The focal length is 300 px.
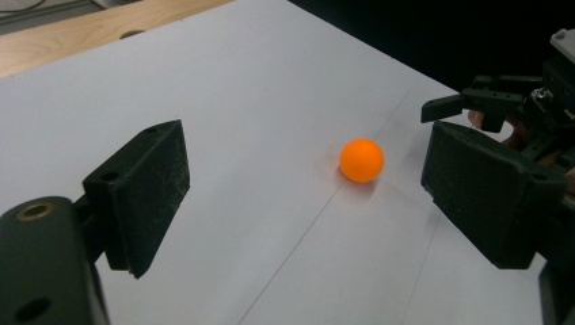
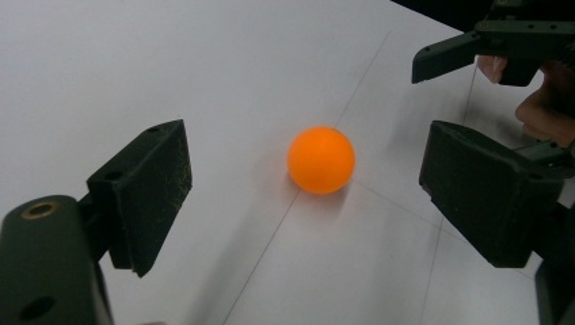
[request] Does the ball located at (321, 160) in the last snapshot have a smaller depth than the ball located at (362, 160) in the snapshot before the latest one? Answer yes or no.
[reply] yes
